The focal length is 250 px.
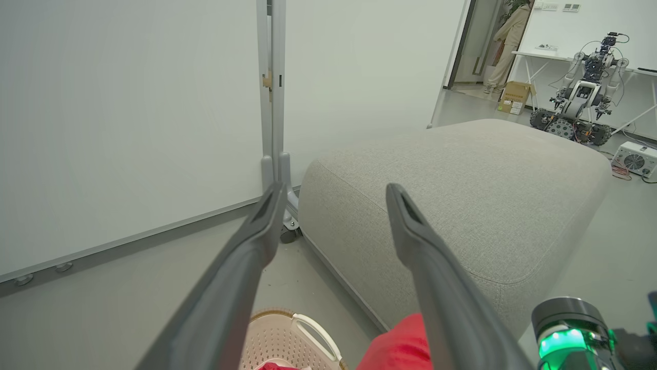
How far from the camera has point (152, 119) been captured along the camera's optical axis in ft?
2.020

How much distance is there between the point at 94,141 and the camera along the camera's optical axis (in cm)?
56.0

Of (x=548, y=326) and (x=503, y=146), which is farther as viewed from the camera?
(x=503, y=146)

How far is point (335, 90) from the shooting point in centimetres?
92.7

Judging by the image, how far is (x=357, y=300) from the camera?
1.973ft

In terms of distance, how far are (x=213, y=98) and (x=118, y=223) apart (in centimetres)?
42.8

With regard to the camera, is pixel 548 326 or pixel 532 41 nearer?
pixel 548 326

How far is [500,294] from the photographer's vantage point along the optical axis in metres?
0.364

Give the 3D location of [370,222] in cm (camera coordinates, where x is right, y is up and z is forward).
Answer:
(8.6, -9.2, 50.7)

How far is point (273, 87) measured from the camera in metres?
0.780

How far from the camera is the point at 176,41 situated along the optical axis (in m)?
0.579

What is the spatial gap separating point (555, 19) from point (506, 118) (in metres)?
1.334

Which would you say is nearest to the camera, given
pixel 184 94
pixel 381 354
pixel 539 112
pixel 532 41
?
pixel 381 354

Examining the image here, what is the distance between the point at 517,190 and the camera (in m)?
0.552

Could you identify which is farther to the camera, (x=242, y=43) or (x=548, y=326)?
(x=242, y=43)

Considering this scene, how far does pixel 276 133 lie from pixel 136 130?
1.274 feet

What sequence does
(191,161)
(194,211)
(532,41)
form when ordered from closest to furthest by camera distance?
1. (191,161)
2. (194,211)
3. (532,41)

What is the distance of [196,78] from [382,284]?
25.95 inches

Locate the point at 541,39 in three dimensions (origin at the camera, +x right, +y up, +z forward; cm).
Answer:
(253.7, 163.4, 285.4)

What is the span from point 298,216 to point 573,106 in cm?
268.1

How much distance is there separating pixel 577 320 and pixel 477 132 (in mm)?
859

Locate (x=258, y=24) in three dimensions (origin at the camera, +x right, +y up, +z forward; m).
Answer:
(-0.188, 0.414, 0.677)

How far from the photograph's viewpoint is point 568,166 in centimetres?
71.7
